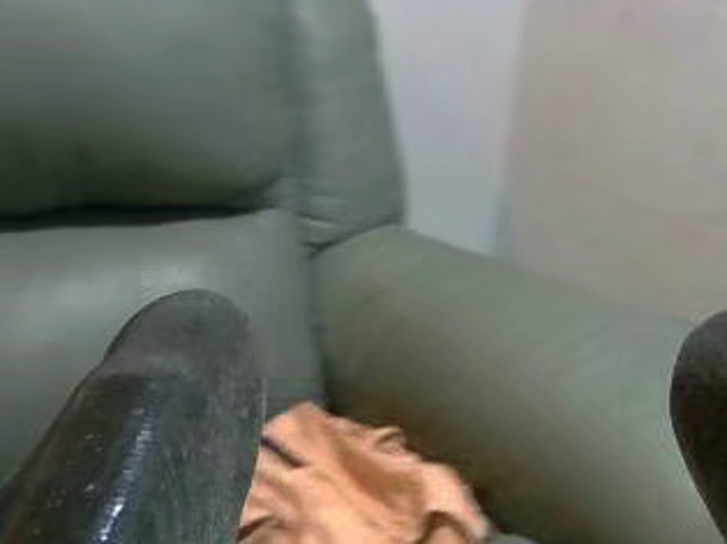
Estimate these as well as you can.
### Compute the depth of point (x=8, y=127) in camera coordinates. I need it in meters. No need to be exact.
Looks like 0.86 m.

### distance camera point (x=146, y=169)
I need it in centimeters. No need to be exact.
Close to 92 cm.

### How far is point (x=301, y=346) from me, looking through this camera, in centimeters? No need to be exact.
98 cm.

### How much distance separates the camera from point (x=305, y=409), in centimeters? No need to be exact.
Looks like 91 cm.

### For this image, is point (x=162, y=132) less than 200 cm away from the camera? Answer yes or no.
yes

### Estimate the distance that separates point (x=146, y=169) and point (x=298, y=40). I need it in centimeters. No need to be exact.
Somewhere around 25 cm.

